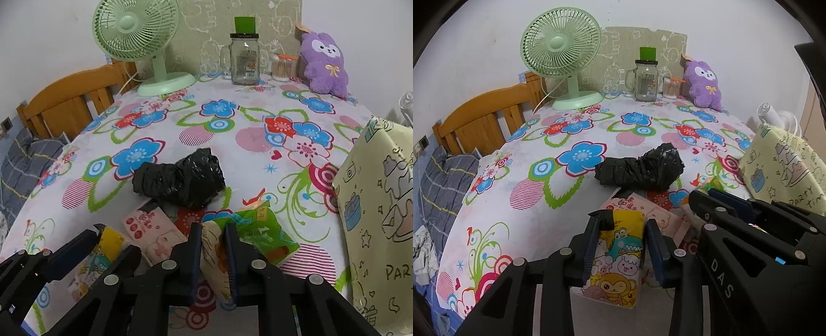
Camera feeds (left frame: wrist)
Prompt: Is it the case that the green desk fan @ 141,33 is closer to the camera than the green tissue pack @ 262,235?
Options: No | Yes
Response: No

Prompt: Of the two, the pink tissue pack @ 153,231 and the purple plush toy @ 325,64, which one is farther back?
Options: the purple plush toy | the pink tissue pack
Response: the purple plush toy

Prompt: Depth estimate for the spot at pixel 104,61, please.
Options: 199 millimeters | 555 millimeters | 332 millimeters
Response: 555 millimeters

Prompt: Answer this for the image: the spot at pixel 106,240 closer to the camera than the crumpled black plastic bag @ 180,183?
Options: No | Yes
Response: Yes

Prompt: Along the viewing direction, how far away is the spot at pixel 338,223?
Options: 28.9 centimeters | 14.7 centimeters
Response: 14.7 centimeters

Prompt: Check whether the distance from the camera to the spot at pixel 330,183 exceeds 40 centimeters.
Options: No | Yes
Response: No

